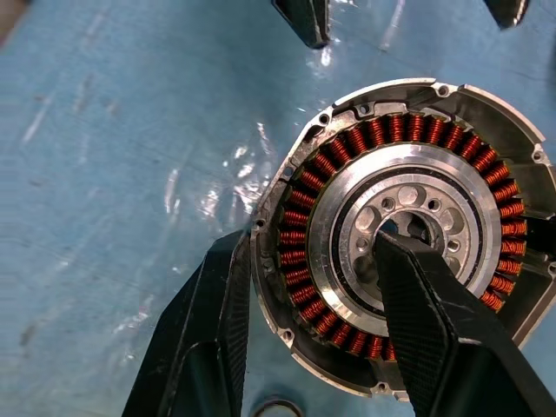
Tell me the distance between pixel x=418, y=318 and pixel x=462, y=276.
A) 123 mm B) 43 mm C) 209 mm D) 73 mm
B
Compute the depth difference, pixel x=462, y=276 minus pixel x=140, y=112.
-20 mm
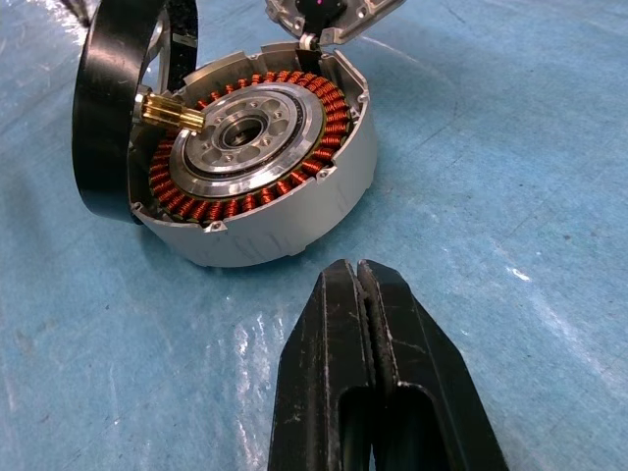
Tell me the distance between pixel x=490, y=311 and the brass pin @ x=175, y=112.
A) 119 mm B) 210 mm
A
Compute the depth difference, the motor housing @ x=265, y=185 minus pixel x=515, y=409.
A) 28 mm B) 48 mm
A
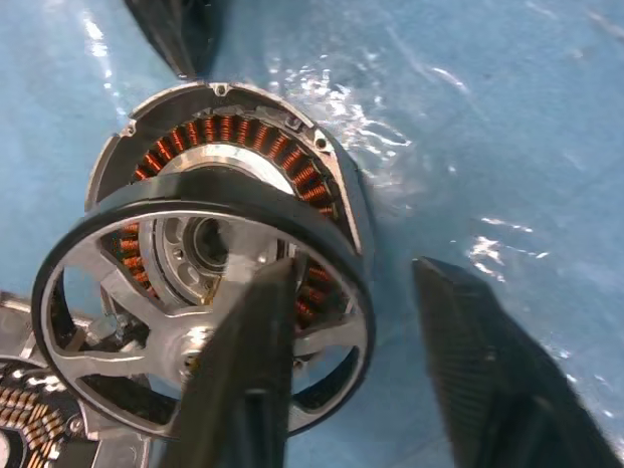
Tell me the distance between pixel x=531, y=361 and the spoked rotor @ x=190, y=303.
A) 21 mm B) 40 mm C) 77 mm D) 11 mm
C
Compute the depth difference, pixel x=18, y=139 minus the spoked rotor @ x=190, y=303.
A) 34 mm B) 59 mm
B
